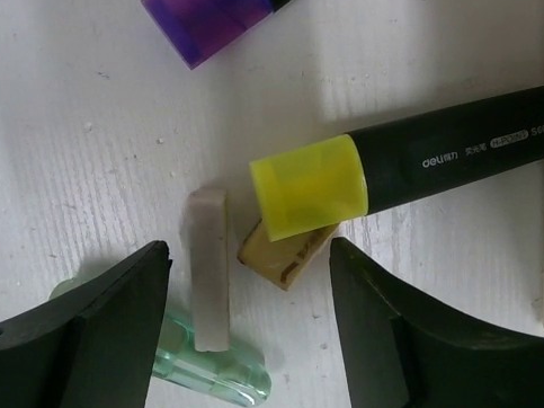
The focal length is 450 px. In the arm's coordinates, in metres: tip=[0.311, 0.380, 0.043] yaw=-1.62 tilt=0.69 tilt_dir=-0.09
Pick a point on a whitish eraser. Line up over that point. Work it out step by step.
Whitish eraser: at (210, 268)
Spot straight below the gripper: (249, 246)
Error right in the picture ≈ -0.013 m
Error up in the picture ≈ -0.008 m
Picture right, in the arm's axes = (cos(yaw), sin(yaw)) = (cos(-1.62), sin(-1.62)) = (-0.049, -0.999)
Picture up, in the arm's axes = (-sin(yaw), cos(yaw)) = (0.999, -0.049)
Move = error right × picture right + error up × picture up = -0.013 × (-0.049, -0.999) + (-0.008) × (0.999, -0.049) = (-0.007, 0.013) m
Goal = tip + move = (0.311, 0.380) + (-0.007, 0.013) = (0.304, 0.393) m
Length of the move = √((-0.007)² + 0.013²) = 0.015 m
Lined up already (within 0.02 m)? 0.015 < 0.02, so yes
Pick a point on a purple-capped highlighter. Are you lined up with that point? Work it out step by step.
Purple-capped highlighter: at (210, 2)
Spot straight below the gripper: (249, 246)
Error right in the picture ≈ -0.010 m
Error up in the picture ≈ 0.078 m
Picture right, in the arm's axes = (cos(yaw), sin(yaw)) = (cos(-1.62), sin(-1.62)) = (-0.049, -0.999)
Picture up, in the arm's axes = (-sin(yaw), cos(yaw)) = (0.999, -0.049)
Move = error right × picture right + error up × picture up = -0.010 × (-0.049, -0.999) + 0.078 × (0.999, -0.049) = (0.078, 0.006) m
Goal = tip + move = (0.311, 0.380) + (0.078, 0.006) = (0.389, 0.386) m
Length of the move = √(0.078² + 0.006²) = 0.078 m
Lined up (within 0.02 m)? 0.078 ≥ 0.02, so no
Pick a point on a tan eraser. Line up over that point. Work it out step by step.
Tan eraser: at (285, 251)
Spot straight below the gripper: (249, 246)
Error right in the picture ≈ 0.013 m
Error up in the picture ≈ -0.002 m
Picture right, in the arm's axes = (cos(yaw), sin(yaw)) = (cos(-1.62), sin(-1.62)) = (-0.049, -0.999)
Picture up, in the arm's axes = (-sin(yaw), cos(yaw)) = (0.999, -0.049)
Move = error right × picture right + error up × picture up = 0.013 × (-0.049, -0.999) + (-0.002) × (0.999, -0.049) = (-0.003, -0.013) m
Goal = tip + move = (0.311, 0.380) + (-0.003, -0.013) = (0.308, 0.367) m
Length of the move = √((-0.003)² + (-0.013)²) = 0.013 m
Lined up already (within 0.02 m)? 0.013 < 0.02, so yes
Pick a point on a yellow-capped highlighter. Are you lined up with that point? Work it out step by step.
Yellow-capped highlighter: at (409, 166)
Spot straight below the gripper: (249, 246)
Error right in the picture ≈ 0.051 m
Error up in the picture ≈ 0.029 m
Picture right, in the arm's axes = (cos(yaw), sin(yaw)) = (cos(-1.62), sin(-1.62)) = (-0.049, -0.999)
Picture up, in the arm's axes = (-sin(yaw), cos(yaw)) = (0.999, -0.049)
Move = error right × picture right + error up × picture up = 0.051 × (-0.049, -0.999) + 0.029 × (0.999, -0.049) = (0.026, -0.052) m
Goal = tip + move = (0.311, 0.380) + (0.026, -0.052) = (0.337, 0.328) m
Length of the move = √(0.026² + (-0.052)²) = 0.058 m
Lined up (within 0.02 m)? 0.058 ≥ 0.02, so no
